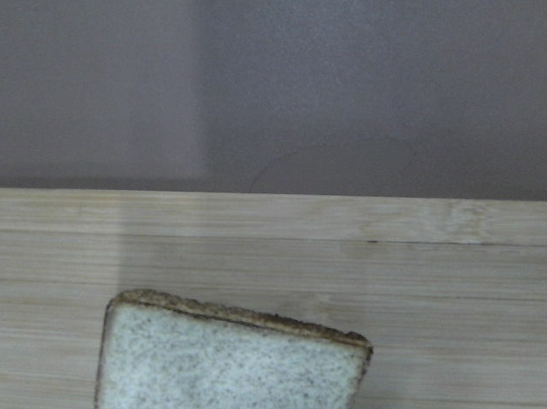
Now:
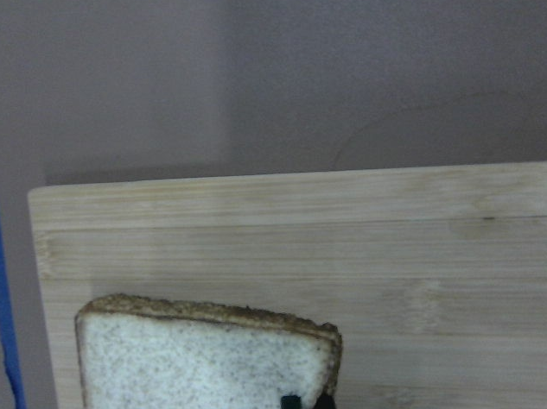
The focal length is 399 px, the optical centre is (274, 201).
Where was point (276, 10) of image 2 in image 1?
[209, 51]
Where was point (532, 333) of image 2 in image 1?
[406, 345]
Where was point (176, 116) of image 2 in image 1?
[112, 133]
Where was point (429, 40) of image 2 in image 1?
[335, 90]
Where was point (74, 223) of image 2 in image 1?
[0, 223]
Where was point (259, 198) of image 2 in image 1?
[178, 211]
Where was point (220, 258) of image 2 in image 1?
[137, 265]
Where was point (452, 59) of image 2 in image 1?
[353, 107]
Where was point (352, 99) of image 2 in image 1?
[269, 133]
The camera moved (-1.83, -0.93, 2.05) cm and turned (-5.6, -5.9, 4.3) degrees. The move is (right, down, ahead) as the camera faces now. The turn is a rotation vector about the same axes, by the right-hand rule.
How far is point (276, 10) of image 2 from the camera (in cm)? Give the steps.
Match in image 1: (209, 51)
Lens distortion: small
Without the rotation = (209, 51) rotated by (5.6, 5.9, -4.3) degrees = (236, 11)
Disparity in x = 236 − 276 = -40 px
Pixels from centre = 236 − 274 = -38 px
Depth = (focal length × move right − pixels from centre × move ahead) / disparity = (399 × (-1.83) − (-38) × 2.05) / (-40) = (-730.17 − (-77.9)) / (-40) = -652.27 / (-40) = 16.3 cm
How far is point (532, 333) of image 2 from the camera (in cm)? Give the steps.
Match in image 1: (406, 345)
Lens distortion: small
Without the rotation = (406, 345) rotated by (5.6, 5.9, -4.3) degrees = (458, 295)
Disparity in x = 458 − 532 = -74 px
Pixels from centre = 458 − 274 = 184 px
Depth = (focal length × move right − pixels from centre × move ahead) / disparity = (399 × (-1.83) − 184 × 2.05) / (-74) = (-730.17 − 377.2) / (-74) = -1107.37 / (-74) = 15.0 cm
